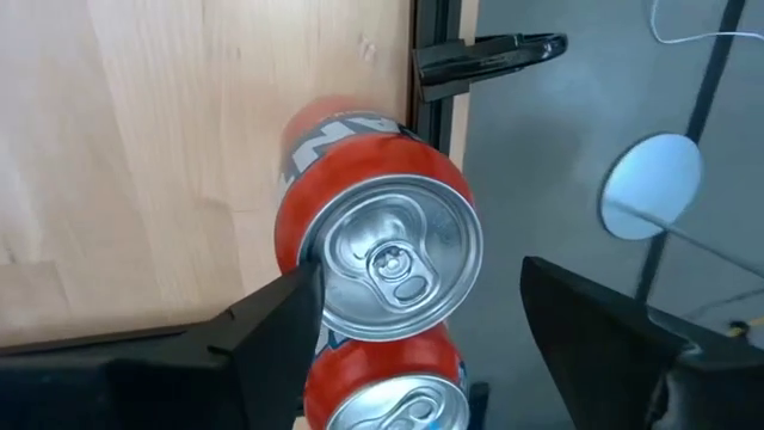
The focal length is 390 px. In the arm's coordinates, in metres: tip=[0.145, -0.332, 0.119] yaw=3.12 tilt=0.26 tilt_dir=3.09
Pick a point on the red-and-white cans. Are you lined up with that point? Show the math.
Red-and-white cans: pixel (381, 239)
Spot straight below the gripper: (403, 259)
Gap right in the image ≈ -0.006 m
Gap up in the image ≈ 0.006 m
Image right, in the arm's axes = (cos(yaw), sin(yaw)) = (cos(3.12), sin(3.12)) = (-1.000, 0.022)
Image up, in the arm's axes = (-sin(yaw), cos(yaw)) = (-0.022, -1.000)
Move = gap right · image right + gap up · image up = -0.006 · (-1.000, 0.022) + 0.006 · (-0.022, -1.000) = (0.006, -0.006) m
Goal = tip + move = (0.145, -0.332) + (0.006, -0.006) = (0.151, -0.338) m
Distance to move = √(0.006² + (-0.006)²) = 0.008 m
Lined up (within 0.02 m)? 0.008 < 0.02, so yes
